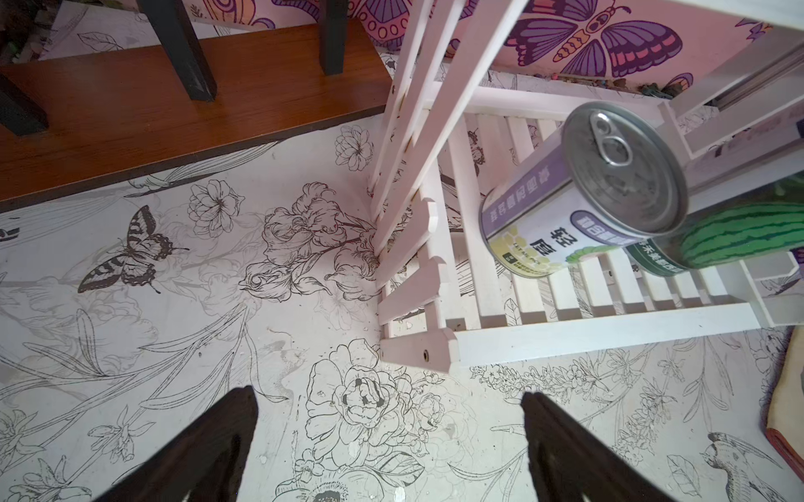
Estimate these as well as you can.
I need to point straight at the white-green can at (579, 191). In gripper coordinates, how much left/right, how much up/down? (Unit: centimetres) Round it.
9 centimetres right, 5 centimetres up
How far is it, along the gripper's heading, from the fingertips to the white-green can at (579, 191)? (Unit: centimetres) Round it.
7 centimetres
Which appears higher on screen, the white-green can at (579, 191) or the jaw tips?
the white-green can at (579, 191)
